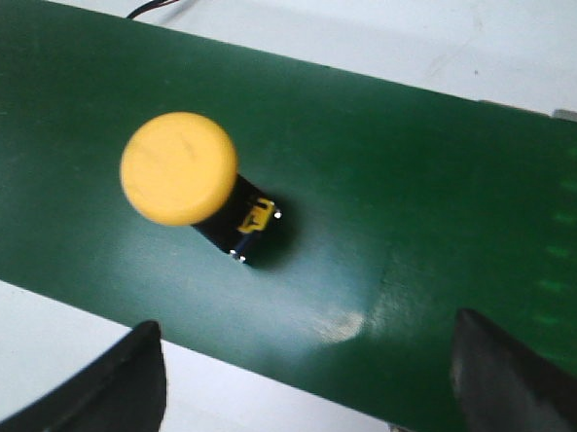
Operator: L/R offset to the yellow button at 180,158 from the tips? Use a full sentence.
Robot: With respect to the gripper tips, the lateral displacement of the yellow button at 180,158 is 1.6 in left.
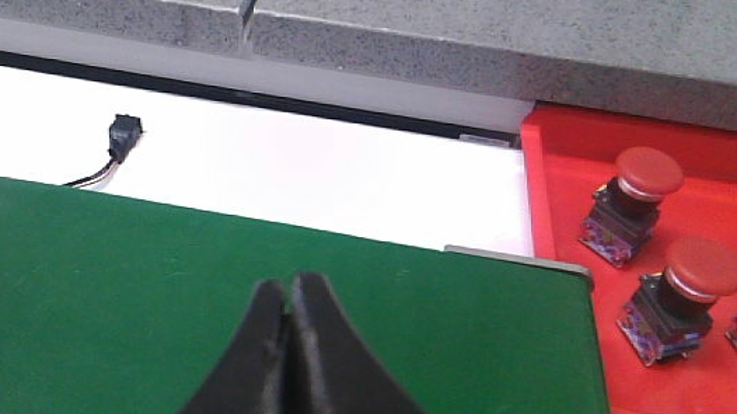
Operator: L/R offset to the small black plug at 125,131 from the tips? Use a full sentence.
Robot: With respect to the gripper tips, the lateral displacement of the small black plug at 125,131 is 4.9 in left.
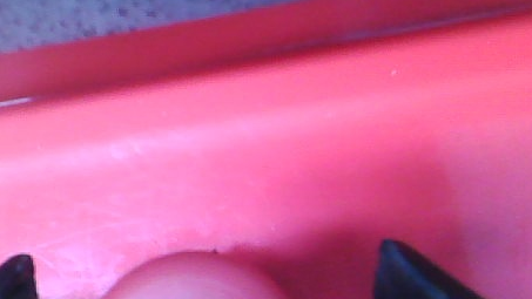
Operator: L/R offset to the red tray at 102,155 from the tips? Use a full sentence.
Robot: With respect to the gripper tips, the lateral displacement of the red tray at 102,155 is 1.3 in left.
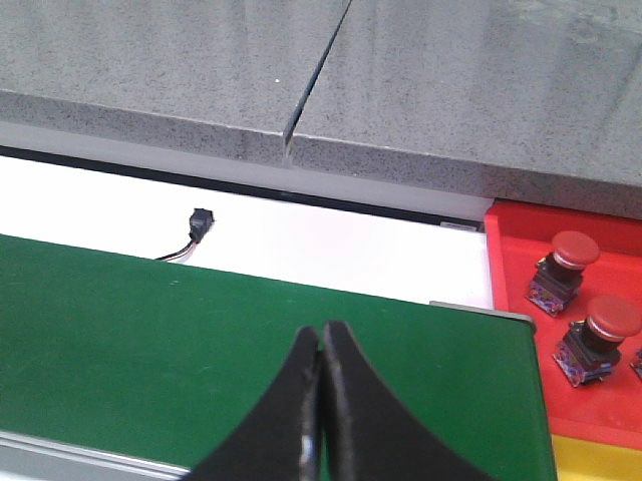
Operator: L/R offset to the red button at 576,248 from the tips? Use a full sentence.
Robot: With respect to the gripper tips, the lateral displacement of the red button at 576,248 is 8.3 in right.
